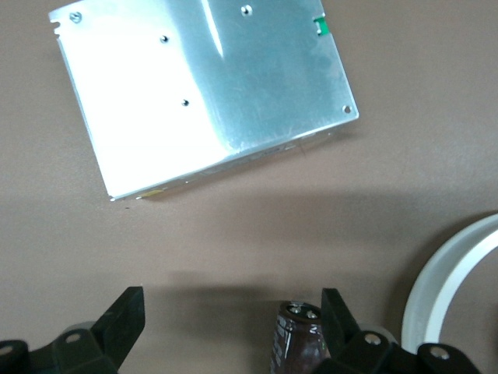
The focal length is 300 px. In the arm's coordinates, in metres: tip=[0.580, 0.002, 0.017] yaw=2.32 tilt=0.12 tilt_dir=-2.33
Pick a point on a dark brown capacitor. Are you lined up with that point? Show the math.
Dark brown capacitor: pixel (299, 347)
Where the gripper would land: (235, 292)
Error right in the image ≈ 0.036 m
Error up in the image ≈ -0.023 m
Image right, in the arm's axes = (cos(yaw), sin(yaw)) = (cos(2.32), sin(2.32)) = (-0.681, 0.732)
Image up, in the arm's axes = (-sin(yaw), cos(yaw)) = (-0.732, -0.681)
Move = error right * image right + error up * image up = 0.036 * (-0.681, 0.732) + (-0.023) * (-0.732, -0.681) = (-0.008, 0.042) m
Goal = tip + move = (0.580, 0.002) + (-0.008, 0.042) = (0.572, 0.044) m
Distance to move = sqrt((-0.008)^2 + 0.042^2) = 0.043 m
Lined up (within 0.02 m)? 0.043 >= 0.02, so no
